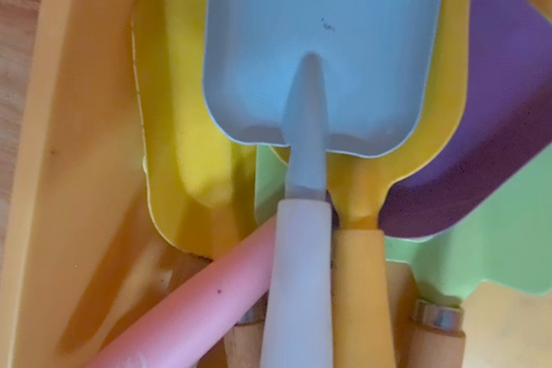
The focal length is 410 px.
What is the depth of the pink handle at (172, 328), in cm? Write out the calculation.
Physical size ≈ 2.2 cm
Edges: (154, 307), (198, 358)
Size in pixels = √((198 − 154)² + (358 − 307)²) = 67 px
Depth = focal length × physical size / size in pixels = 410 × 2.2 / 67 = 13.5 cm
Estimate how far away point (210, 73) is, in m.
0.126
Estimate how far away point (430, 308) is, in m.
0.153
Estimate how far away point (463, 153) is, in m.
0.139
